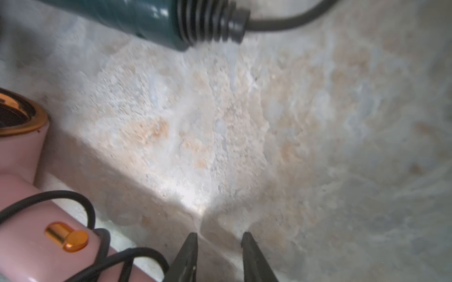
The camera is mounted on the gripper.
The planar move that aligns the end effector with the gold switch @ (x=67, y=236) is 88 millimeters to the left and 6 millimeters up.
